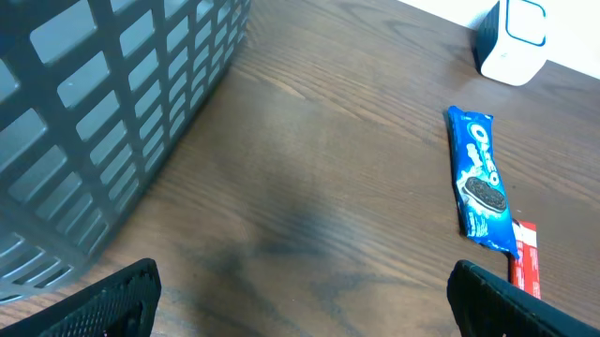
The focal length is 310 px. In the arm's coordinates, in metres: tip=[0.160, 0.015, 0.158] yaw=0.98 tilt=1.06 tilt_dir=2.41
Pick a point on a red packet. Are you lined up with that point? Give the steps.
Red packet: at (523, 266)
Spot straight below the gripper: (247, 331)
Offset right in the picture ≈ 0.281 m
Offset up in the picture ≈ 0.067 m
Picture right, in the arm's axes = (cos(yaw), sin(yaw)) = (cos(0.98), sin(0.98)) = (0.557, 0.830)
Picture up, in the arm's axes = (-sin(yaw), cos(yaw)) = (-0.830, 0.557)
Move = offset right · picture right + offset up · picture up = 0.281 · (0.557, 0.830) + 0.067 · (-0.830, 0.557) = (0.101, 0.271) m
New position = tip + move = (0.160, 0.015) + (0.101, 0.271) = (0.261, 0.286) m
Length of the move = √(0.101² + 0.271²) = 0.289 m
Lined up (within 0.02 m)? 0.289 ≥ 0.02, so no
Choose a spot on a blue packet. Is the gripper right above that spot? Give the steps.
Blue packet: at (486, 219)
Spot straight below the gripper: (247, 331)
Offset right in the picture ≈ 0.238 m
Offset up in the picture ≈ 0.109 m
Picture right, in the arm's axes = (cos(yaw), sin(yaw)) = (cos(0.98), sin(0.98)) = (0.557, 0.830)
Picture up, in the arm's axes = (-sin(yaw), cos(yaw)) = (-0.830, 0.557)
Move = offset right · picture right + offset up · picture up = 0.238 · (0.557, 0.830) + 0.109 · (-0.830, 0.557) = (0.042, 0.258) m
New position = tip + move = (0.160, 0.015) + (0.042, 0.258) = (0.202, 0.273) m
Length of the move = √(0.042² + 0.258²) = 0.261 m
Lined up (within 0.02 m)? 0.261 ≥ 0.02, so no
